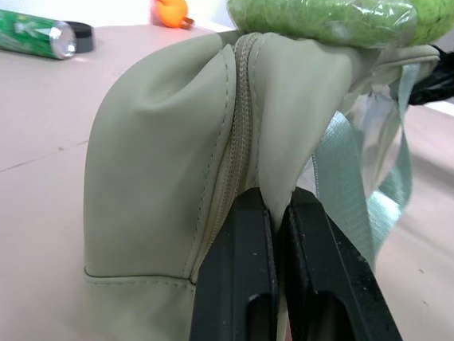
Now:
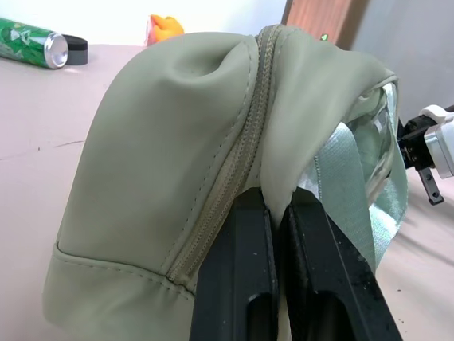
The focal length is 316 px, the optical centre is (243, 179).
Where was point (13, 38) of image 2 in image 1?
[18, 31]
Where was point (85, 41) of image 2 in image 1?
[89, 27]
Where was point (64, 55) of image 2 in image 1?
[71, 44]
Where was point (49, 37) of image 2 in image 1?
[54, 27]
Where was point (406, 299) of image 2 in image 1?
[428, 281]
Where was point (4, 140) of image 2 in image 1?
[25, 142]
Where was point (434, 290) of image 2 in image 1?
out of view
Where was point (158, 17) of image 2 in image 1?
out of view
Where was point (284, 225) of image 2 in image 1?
on the gripper
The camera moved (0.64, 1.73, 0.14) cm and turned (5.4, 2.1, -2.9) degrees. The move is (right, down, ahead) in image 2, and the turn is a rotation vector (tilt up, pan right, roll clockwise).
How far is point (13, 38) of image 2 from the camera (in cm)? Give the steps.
Same point in image 1: (18, 31)
Lens distortion: too large to triangulate
Estimated depth ≈ 44.1 cm
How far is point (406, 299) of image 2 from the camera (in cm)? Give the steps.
Same point in image 1: (428, 281)
Lens distortion: small
Corrected for the turn = (428, 281) rotated by (-5.4, -2.1, 2.9) degrees = (413, 322)
Disparity in y = 322 - 299 = 23 px
Pixels from centre = 322 - 179 = 143 px
Depth = (focal length · move down - pixels from centre · move ahead) / disparity = (316 · 1.73 - 143 · 0.14) / 23 = (546.68 - 20.02) / 23 = 526.66 / 23 = 22.9 cm
